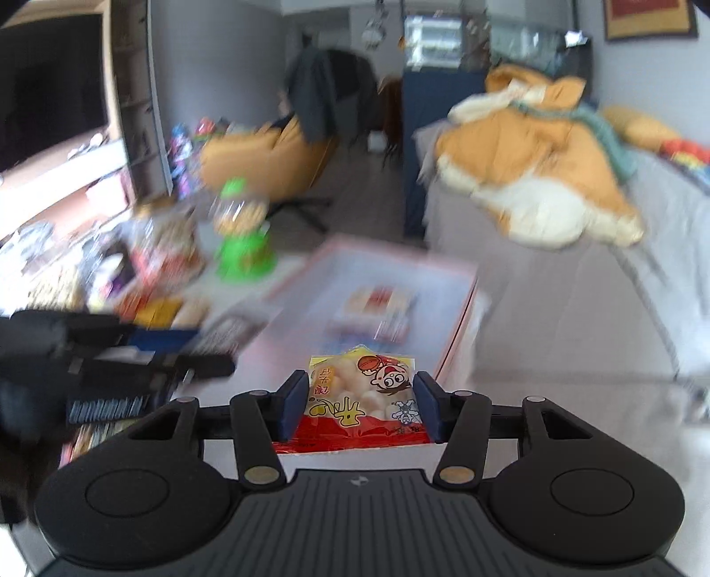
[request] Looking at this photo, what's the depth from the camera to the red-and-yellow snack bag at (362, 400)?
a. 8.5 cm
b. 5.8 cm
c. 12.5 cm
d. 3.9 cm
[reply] c
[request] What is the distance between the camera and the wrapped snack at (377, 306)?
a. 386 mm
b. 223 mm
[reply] a
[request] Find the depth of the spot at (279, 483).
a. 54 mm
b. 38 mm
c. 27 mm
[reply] a
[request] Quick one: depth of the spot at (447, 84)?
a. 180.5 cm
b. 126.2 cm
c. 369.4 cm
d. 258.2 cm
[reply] b
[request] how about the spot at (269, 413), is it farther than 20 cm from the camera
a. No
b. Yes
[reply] a
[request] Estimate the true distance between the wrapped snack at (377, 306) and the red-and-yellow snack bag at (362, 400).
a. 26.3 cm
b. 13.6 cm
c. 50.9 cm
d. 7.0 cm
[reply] a
